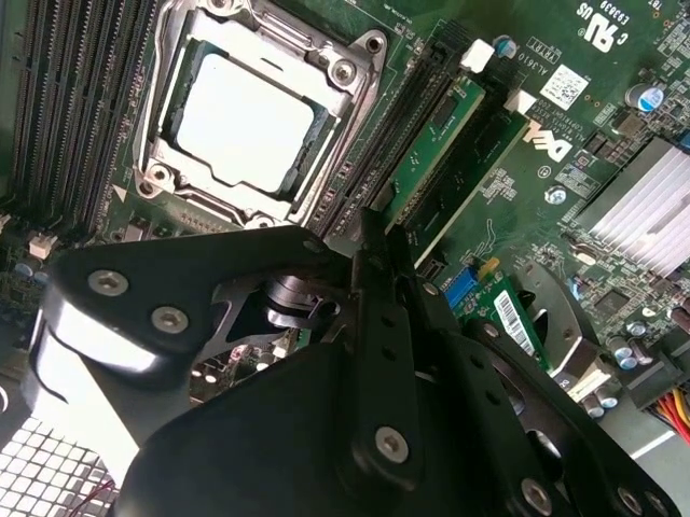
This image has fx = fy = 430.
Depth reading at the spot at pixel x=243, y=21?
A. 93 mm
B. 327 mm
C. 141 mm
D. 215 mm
C. 141 mm
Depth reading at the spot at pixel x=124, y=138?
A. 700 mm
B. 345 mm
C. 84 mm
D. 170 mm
D. 170 mm
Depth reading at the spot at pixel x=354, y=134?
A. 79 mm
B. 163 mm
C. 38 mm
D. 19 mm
B. 163 mm
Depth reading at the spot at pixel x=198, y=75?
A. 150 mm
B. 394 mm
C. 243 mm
A. 150 mm
